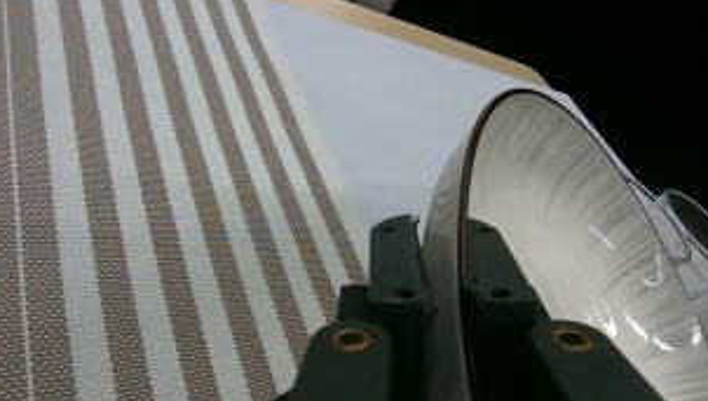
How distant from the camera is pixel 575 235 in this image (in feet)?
0.608

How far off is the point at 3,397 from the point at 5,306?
1.26 inches

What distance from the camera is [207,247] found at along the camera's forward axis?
0.232 meters

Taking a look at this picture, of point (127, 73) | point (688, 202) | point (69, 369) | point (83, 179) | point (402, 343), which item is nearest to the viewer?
point (402, 343)

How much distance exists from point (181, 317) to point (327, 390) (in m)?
0.159

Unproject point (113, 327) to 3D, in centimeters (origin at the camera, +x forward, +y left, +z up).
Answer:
(18.9, 8.7, -4.6)

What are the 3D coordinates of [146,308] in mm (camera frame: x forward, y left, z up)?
(200, 79, -42)

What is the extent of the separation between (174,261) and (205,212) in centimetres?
3.4

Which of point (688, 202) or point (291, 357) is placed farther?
point (688, 202)

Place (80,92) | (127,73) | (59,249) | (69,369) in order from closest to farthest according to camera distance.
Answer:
(69,369) < (59,249) < (80,92) < (127,73)

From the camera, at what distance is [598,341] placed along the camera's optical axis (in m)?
0.067

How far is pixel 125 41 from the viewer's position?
0.988 feet

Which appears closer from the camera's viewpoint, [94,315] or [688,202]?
[94,315]

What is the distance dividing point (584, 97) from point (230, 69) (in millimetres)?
1265

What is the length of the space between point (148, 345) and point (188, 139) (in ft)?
0.389

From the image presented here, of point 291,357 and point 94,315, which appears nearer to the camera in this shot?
point 94,315

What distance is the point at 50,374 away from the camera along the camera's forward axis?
169mm

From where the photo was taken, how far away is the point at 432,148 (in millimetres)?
392

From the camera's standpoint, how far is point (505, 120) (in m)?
0.160

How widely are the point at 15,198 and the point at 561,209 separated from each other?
20.8 cm

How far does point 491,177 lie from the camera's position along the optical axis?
165 mm

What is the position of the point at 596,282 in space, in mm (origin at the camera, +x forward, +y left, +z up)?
(189, -94, -32)

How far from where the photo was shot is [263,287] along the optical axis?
0.232 metres
